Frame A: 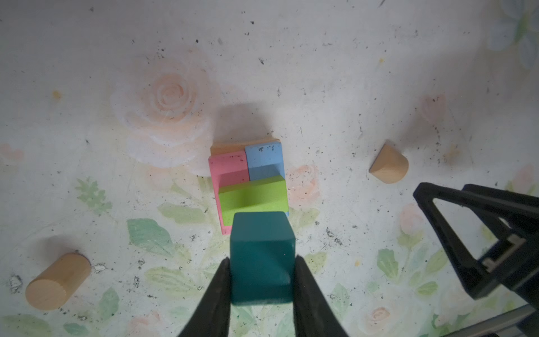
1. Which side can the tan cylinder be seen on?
Left
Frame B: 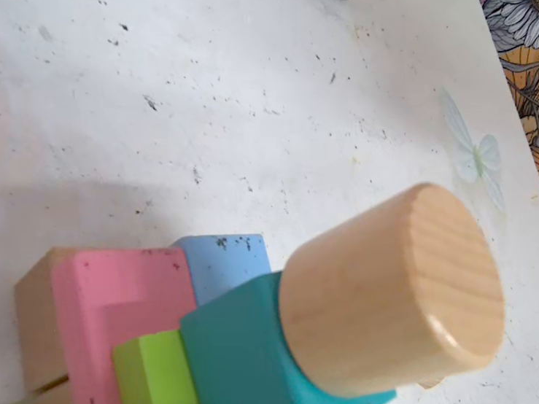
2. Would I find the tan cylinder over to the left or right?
Right
